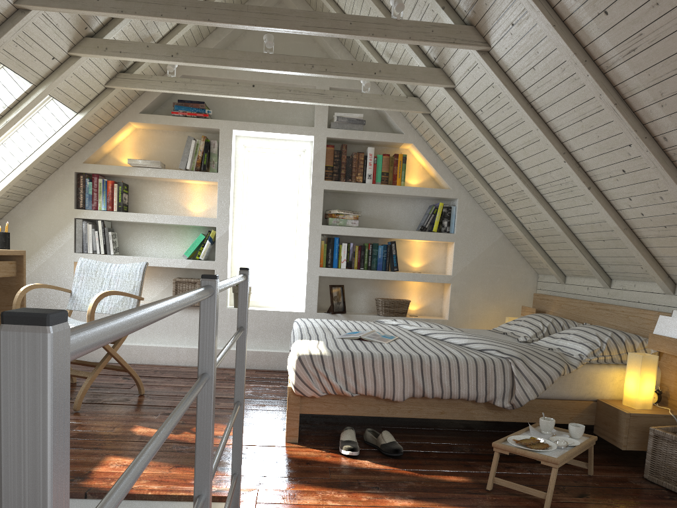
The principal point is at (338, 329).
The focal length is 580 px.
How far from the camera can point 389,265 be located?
4703mm

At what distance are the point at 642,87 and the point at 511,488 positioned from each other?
1.54m

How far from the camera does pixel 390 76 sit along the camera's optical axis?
3232 mm

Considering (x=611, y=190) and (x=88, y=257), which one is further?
(x=88, y=257)

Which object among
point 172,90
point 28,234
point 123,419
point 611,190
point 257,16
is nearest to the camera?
point 257,16

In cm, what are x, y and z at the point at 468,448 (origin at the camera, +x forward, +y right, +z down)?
(282, 63, 57)

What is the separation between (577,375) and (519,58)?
4.85ft

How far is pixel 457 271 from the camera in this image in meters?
4.54

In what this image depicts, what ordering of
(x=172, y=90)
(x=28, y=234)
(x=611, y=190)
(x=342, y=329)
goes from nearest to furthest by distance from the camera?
1. (x=611, y=190)
2. (x=342, y=329)
3. (x=172, y=90)
4. (x=28, y=234)

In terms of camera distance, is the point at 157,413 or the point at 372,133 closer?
the point at 157,413

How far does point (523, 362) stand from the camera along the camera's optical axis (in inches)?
106

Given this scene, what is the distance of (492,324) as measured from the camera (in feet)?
15.1

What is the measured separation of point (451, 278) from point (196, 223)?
199 centimetres

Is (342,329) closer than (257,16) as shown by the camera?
No

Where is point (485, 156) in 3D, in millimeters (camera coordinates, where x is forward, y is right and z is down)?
(3673, 929, -1093)

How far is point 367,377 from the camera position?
268 cm

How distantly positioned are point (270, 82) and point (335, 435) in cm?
277

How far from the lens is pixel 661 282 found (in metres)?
2.94

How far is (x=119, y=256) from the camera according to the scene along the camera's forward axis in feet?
14.3

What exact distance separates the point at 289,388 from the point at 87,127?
2.61m

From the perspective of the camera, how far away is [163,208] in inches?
178

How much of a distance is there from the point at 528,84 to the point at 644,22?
83 centimetres

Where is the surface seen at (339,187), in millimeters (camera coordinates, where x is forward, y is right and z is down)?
(4398, 8, -1074)
